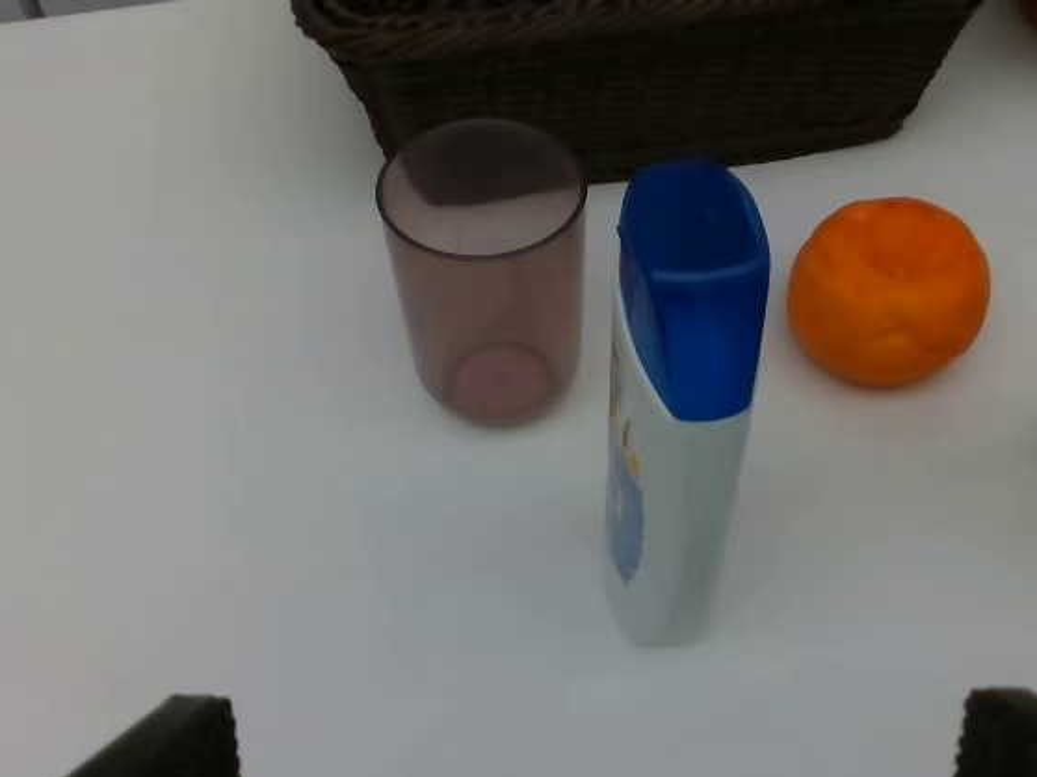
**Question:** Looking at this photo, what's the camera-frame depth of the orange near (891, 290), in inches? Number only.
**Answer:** 16.1

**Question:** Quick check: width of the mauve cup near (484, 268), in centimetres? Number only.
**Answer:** 6.4

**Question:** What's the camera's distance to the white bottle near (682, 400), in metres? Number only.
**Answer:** 0.271

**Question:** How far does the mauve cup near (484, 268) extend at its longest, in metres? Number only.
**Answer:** 0.112

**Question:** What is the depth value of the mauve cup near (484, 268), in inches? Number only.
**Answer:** 14.0

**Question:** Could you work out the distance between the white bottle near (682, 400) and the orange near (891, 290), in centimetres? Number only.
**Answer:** 17.1

